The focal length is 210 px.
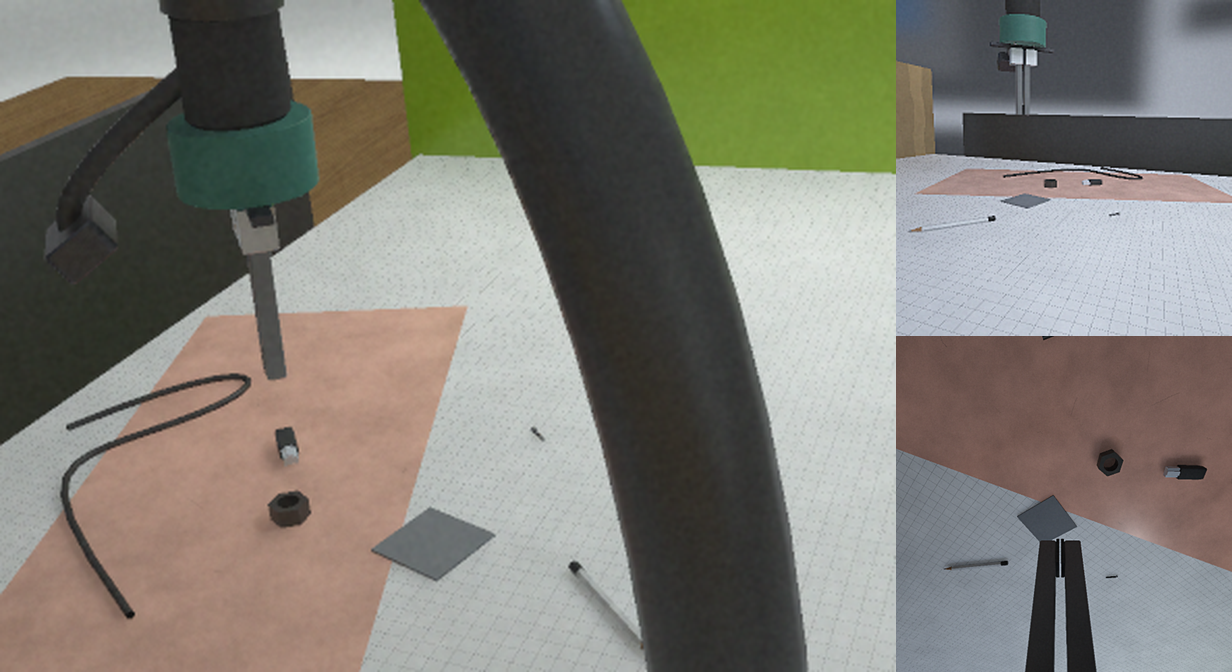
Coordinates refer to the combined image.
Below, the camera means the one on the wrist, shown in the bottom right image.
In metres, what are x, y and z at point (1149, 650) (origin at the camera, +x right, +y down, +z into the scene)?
(0.193, 0.336, 0.489)

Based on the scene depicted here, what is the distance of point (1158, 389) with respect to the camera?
220mm

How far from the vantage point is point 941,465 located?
0.251 m

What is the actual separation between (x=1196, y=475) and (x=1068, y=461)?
0.505 feet

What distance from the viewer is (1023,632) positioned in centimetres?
44.1

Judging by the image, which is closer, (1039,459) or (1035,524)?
(1039,459)

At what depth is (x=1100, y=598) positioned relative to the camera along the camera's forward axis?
38.9cm

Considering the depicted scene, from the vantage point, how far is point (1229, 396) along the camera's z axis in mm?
225

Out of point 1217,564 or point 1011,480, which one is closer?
point 1011,480

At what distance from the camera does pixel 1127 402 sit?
0.224 metres

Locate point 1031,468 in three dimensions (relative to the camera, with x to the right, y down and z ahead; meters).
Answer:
(-0.040, -0.043, 0.258)

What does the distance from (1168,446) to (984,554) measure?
297mm

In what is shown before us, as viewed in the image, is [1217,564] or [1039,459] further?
[1217,564]

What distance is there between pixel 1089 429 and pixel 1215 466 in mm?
163

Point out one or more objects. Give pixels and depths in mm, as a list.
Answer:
- pencil (978,565): 330 mm
- tile (1047,520): 294 mm
- plug (1185,471): 254 mm
- nut (1113,467): 253 mm

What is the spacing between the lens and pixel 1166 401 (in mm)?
225

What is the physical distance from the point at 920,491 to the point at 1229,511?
41.8cm

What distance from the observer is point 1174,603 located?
0.402 meters
